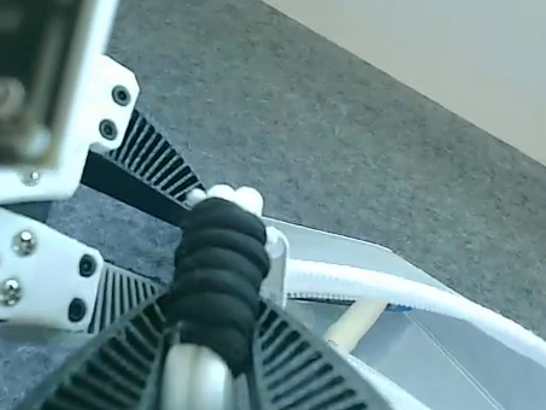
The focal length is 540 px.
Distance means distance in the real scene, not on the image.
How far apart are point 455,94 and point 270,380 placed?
1.627 feet

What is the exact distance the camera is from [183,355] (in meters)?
0.10

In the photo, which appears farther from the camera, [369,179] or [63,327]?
[369,179]

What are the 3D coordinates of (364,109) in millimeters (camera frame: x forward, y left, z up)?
(485, -81, 85)

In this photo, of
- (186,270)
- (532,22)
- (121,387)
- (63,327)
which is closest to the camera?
(121,387)

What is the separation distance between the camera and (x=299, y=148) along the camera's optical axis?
0.42m

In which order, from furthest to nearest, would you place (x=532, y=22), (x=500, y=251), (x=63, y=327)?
1. (x=532, y=22)
2. (x=500, y=251)
3. (x=63, y=327)

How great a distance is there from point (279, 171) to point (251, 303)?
292 mm

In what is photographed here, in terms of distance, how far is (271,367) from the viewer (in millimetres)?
95

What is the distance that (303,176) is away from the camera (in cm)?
40.0

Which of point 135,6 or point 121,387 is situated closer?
point 121,387

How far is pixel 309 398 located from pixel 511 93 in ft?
1.64

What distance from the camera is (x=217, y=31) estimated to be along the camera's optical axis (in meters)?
0.50

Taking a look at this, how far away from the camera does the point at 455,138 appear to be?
1.627 feet

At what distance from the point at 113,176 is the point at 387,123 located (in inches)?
13.81

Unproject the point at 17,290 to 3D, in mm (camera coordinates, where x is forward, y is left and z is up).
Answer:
(130, 62, -21)

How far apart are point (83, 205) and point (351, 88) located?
27.9 centimetres

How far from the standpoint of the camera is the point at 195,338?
0.327 ft

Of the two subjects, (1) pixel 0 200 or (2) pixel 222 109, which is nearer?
(1) pixel 0 200

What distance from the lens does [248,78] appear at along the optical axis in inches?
18.32

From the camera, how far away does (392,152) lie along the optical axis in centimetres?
45.3

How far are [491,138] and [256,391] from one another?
0.48 meters

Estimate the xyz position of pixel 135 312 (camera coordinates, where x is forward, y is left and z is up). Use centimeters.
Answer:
(10.9, 2.8, -2.2)
